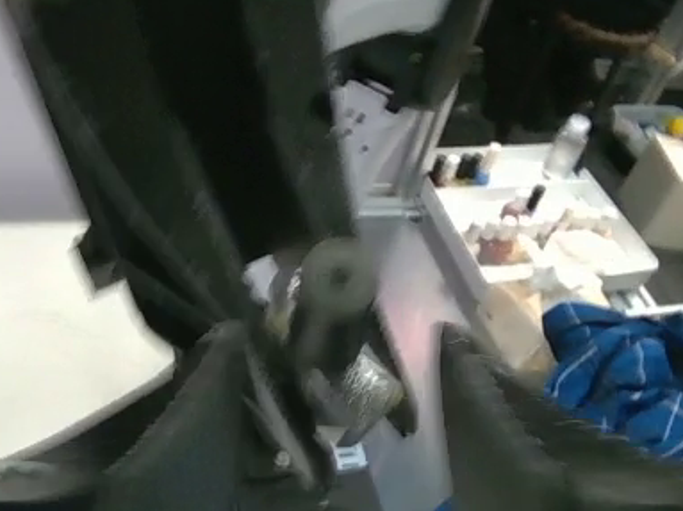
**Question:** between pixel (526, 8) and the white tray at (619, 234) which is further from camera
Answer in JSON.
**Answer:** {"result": "pixel (526, 8)"}

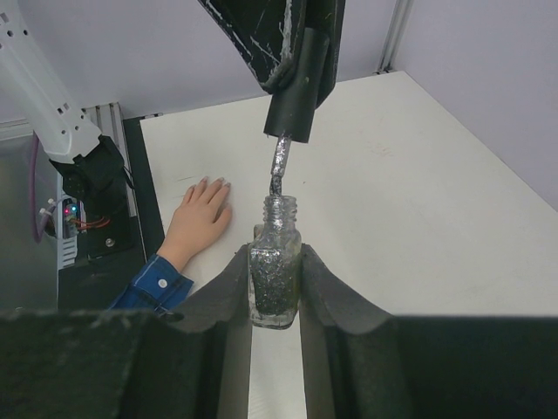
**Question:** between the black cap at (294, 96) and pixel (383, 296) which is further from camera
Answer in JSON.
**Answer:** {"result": "pixel (383, 296)"}

